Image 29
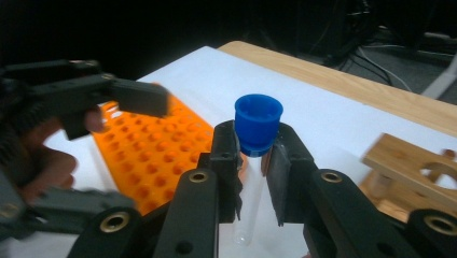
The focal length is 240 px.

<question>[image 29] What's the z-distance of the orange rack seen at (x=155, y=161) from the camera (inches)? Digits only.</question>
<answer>10.2</answer>
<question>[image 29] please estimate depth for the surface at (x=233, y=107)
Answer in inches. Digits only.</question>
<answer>15.5</answer>
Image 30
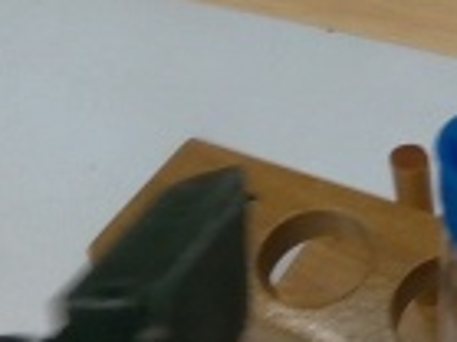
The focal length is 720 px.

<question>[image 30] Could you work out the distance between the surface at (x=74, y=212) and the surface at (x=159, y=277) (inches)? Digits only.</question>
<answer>9.0</answer>
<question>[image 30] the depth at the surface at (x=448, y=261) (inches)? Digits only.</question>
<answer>4.1</answer>
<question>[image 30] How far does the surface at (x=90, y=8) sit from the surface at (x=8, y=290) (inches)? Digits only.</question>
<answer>6.9</answer>
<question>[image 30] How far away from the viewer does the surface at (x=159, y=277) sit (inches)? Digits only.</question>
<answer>2.8</answer>
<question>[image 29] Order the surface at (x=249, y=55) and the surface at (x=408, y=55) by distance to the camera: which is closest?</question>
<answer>surface at (x=249, y=55)</answer>
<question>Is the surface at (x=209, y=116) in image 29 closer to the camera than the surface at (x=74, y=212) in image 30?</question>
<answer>no</answer>
